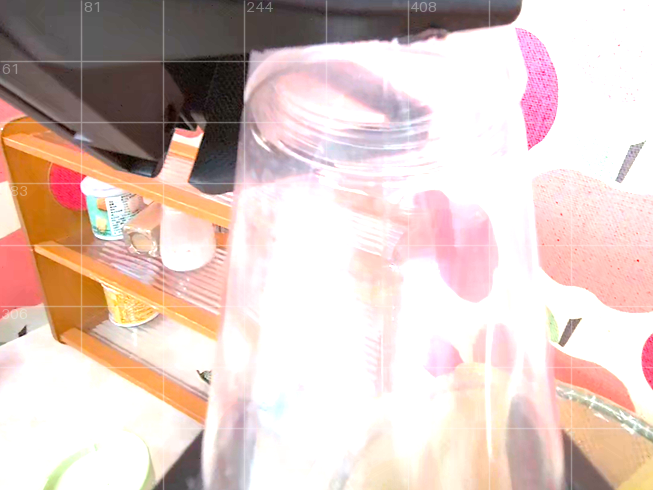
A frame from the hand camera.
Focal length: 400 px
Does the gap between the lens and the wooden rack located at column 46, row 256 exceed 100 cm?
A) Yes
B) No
B
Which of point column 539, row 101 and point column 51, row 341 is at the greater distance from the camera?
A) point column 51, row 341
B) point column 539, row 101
A
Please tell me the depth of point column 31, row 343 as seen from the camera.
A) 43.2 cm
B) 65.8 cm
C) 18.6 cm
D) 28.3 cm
B
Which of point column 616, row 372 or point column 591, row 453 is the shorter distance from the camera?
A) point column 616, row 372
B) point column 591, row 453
B
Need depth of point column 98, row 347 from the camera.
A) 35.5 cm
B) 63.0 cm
B
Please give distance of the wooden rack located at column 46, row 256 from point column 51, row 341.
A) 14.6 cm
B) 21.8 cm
A
